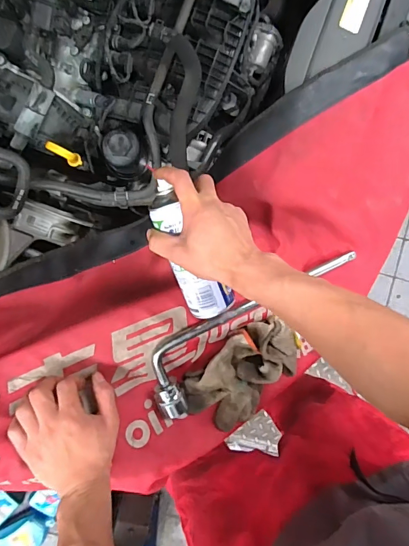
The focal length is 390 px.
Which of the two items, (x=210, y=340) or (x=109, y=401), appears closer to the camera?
(x=109, y=401)

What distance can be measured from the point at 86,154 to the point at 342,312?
16.36 inches

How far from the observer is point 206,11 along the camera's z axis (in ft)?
1.77

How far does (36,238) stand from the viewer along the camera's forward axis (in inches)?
23.19

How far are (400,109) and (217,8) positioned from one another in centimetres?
32.1

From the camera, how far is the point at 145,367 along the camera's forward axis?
58.1cm

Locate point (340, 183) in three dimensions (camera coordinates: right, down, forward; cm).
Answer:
(21.0, -13.9, 58.2)

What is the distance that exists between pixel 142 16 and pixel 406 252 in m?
1.30

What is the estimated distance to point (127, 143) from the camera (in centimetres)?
54.6

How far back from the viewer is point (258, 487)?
65.2cm

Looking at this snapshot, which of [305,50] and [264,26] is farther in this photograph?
[264,26]

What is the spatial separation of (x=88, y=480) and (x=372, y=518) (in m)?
0.32

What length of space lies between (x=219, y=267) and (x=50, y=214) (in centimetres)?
32.1

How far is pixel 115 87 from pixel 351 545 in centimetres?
60.1

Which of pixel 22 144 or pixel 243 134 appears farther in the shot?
pixel 243 134

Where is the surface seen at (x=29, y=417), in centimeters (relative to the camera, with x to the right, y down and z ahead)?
(-21.1, 17.2, 49.2)

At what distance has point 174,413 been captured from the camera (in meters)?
0.58

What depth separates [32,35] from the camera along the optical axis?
46.2 centimetres

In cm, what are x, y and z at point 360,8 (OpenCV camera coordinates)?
(22.8, -38.7, 52.4)

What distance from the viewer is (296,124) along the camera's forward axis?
0.54 metres

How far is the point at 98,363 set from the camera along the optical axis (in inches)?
21.94
